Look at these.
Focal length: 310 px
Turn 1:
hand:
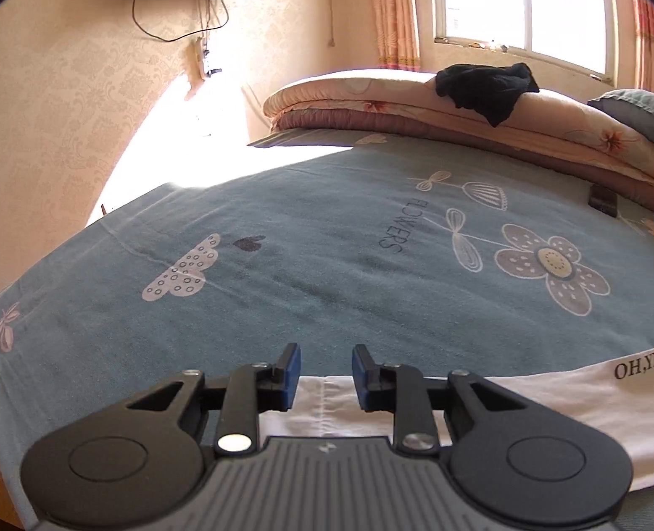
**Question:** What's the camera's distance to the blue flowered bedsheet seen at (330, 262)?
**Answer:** 13.6 inches

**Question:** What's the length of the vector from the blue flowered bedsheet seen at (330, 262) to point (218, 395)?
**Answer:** 10.3 inches

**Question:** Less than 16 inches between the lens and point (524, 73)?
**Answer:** no

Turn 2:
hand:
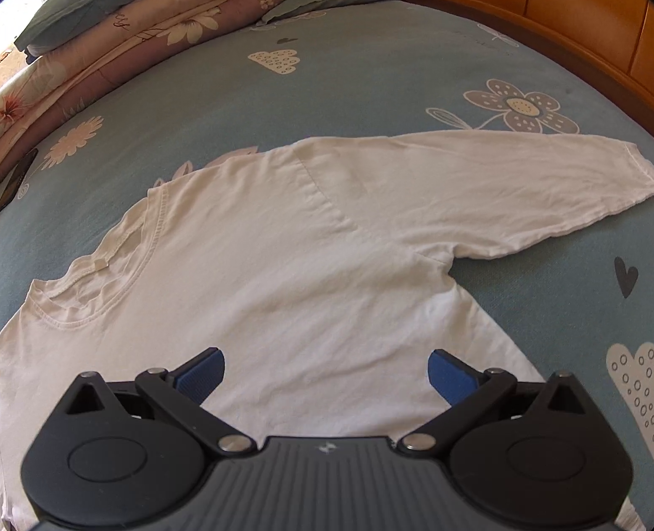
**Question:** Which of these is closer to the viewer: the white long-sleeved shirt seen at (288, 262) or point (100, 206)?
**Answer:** the white long-sleeved shirt seen at (288, 262)

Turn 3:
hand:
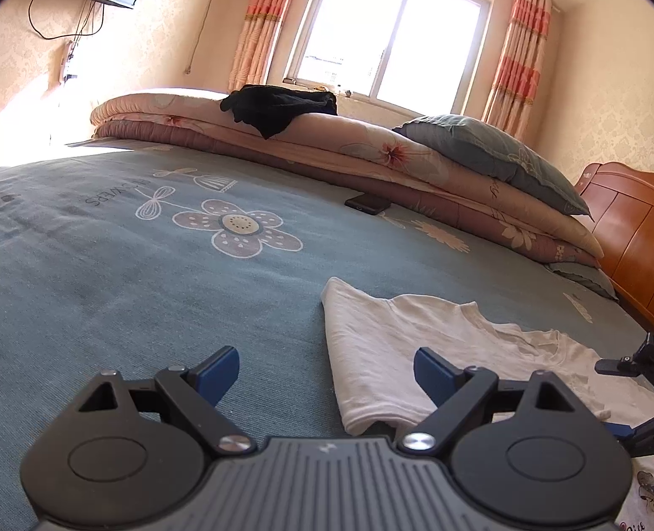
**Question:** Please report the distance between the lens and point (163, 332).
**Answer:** 8.0 inches

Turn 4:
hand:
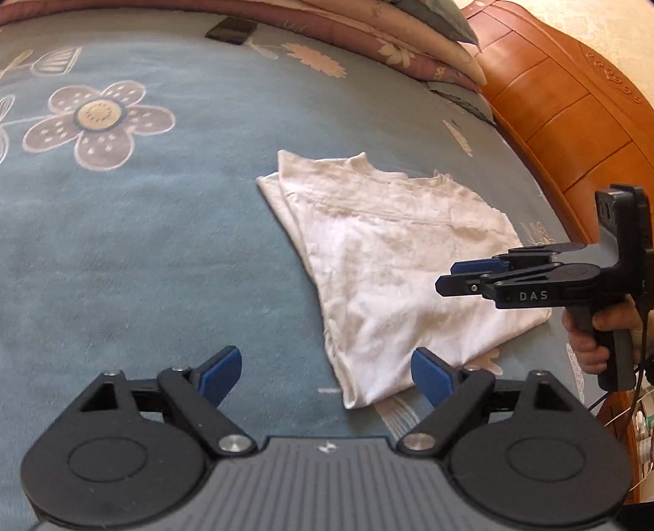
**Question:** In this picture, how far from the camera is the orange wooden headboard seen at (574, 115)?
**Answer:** 32.2 inches

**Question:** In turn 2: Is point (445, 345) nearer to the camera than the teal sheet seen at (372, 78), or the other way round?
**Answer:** point (445, 345)

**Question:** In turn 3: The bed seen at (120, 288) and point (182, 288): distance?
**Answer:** 2.3 inches

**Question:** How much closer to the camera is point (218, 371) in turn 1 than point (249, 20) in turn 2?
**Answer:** 13.9 inches

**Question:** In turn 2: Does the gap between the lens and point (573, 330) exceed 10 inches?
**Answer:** no

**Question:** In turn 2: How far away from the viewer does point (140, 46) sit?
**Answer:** 19.2 inches

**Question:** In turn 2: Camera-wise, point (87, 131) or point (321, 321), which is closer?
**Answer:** point (321, 321)

